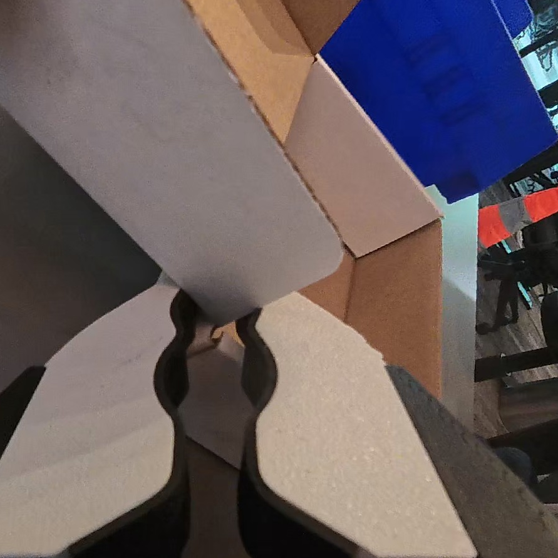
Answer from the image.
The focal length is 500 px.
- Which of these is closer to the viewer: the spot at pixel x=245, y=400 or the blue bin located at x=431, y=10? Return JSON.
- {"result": "spot at pixel x=245, y=400"}
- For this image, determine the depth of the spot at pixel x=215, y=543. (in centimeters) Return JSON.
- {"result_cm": 16.0}
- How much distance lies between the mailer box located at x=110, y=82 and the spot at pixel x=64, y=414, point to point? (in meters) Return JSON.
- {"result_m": 0.054}
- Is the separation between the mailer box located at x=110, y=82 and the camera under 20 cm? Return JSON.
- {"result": true}
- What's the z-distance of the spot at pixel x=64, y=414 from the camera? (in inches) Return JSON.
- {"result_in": 3.0}
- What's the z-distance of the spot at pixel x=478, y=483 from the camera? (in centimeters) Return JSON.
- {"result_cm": 7.4}
